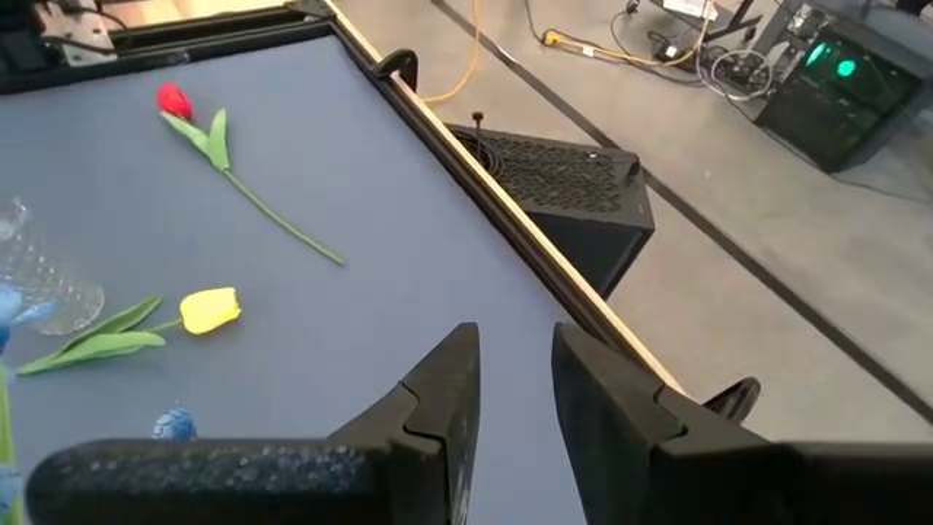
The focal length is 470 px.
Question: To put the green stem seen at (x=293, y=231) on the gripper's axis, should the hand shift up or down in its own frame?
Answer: down

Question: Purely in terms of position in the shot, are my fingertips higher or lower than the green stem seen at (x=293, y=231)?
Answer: lower

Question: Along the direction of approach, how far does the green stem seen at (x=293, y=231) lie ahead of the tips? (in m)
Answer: around 0.389 metres

